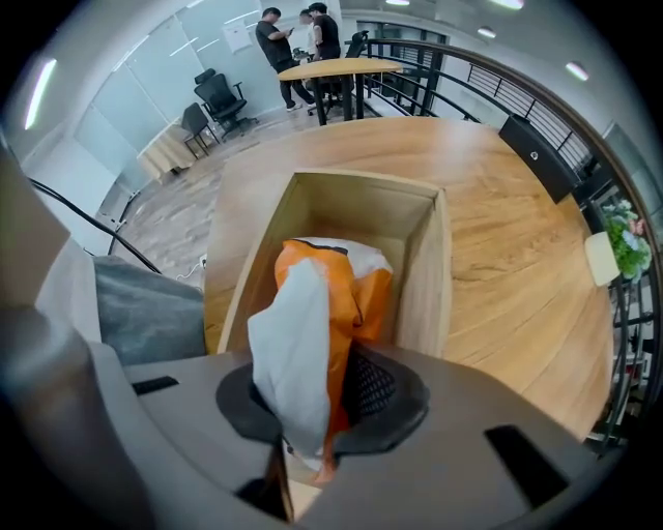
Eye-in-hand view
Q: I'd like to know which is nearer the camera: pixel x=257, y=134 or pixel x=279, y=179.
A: Pixel x=279, y=179
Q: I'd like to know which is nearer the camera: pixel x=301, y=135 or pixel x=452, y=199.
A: Pixel x=452, y=199
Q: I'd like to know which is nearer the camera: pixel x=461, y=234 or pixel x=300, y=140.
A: Pixel x=461, y=234
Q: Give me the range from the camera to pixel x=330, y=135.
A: Around 271 millimetres
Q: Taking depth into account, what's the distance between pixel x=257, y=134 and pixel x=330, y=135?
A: Around 2426 millimetres
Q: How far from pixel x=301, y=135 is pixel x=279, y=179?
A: Around 142 millimetres
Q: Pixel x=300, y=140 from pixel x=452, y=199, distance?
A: Around 302 millimetres
